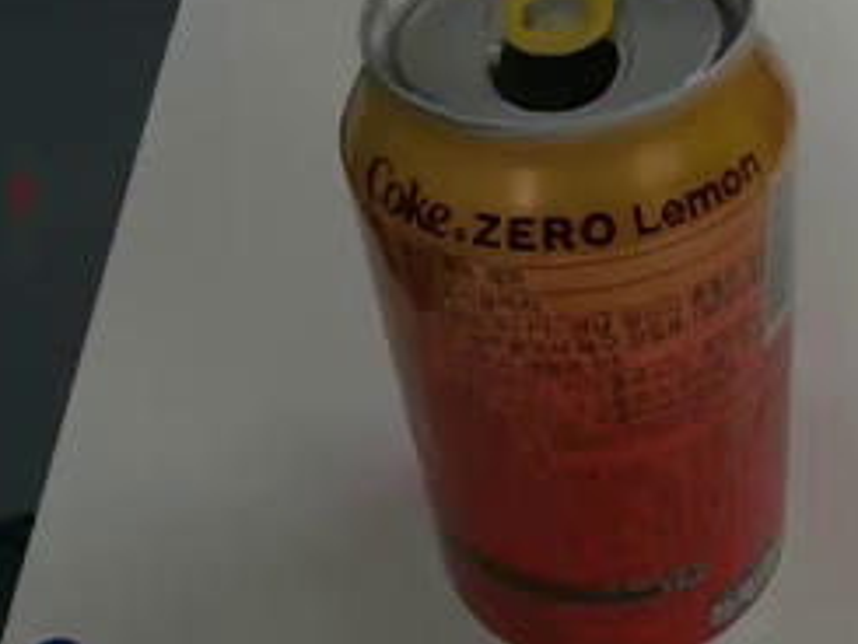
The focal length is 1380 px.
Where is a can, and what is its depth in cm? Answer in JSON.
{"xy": [576, 204], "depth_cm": 17.3}
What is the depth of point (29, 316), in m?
1.52
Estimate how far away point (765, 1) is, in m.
0.41
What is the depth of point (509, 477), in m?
0.21
